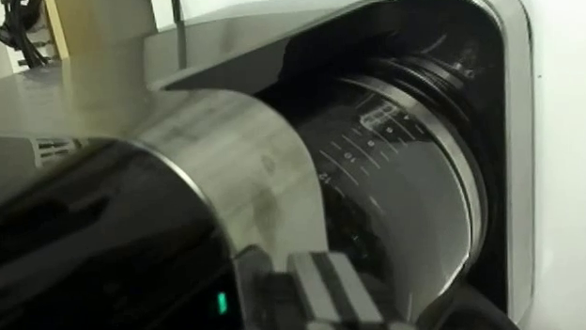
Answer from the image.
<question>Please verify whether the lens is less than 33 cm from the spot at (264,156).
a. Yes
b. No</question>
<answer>a. Yes</answer>
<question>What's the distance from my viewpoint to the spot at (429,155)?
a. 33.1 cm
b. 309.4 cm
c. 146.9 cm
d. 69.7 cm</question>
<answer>a. 33.1 cm</answer>
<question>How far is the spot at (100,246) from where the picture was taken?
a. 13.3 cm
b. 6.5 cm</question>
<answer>a. 13.3 cm</answer>
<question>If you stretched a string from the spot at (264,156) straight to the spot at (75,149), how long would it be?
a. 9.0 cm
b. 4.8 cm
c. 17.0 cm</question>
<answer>b. 4.8 cm</answer>
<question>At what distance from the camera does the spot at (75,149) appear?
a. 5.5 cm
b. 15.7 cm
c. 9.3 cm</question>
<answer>b. 15.7 cm</answer>
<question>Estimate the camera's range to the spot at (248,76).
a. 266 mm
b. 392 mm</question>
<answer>a. 266 mm</answer>
